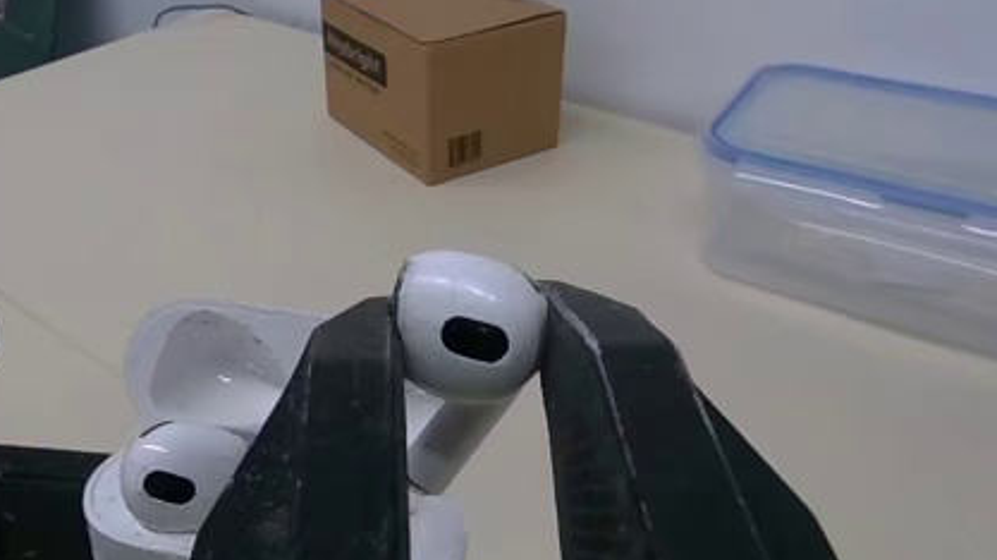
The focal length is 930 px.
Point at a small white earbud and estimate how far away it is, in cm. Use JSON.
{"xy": [178, 465], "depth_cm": 11.8}
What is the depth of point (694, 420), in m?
0.071
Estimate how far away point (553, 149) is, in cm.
59.7
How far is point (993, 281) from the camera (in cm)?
39.6
